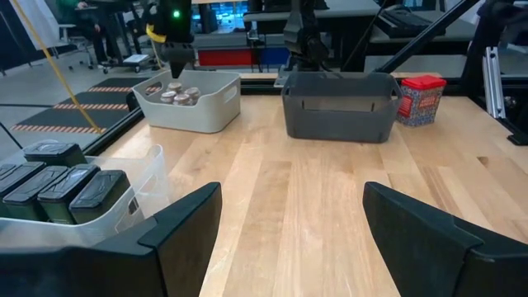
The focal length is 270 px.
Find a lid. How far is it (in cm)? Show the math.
Position in the image: (427, 82)
Edges: (402, 82), (445, 82)
Apparent size = 445 − 402 = 43 px
Physical size ≈ 7.2 cm
Depth = focal length × physical size ÷ apparent size = 270 × 7.2 ÷ 43 = 45.2 cm
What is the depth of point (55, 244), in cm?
25.1
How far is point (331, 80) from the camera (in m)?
0.546
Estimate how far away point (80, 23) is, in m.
3.662
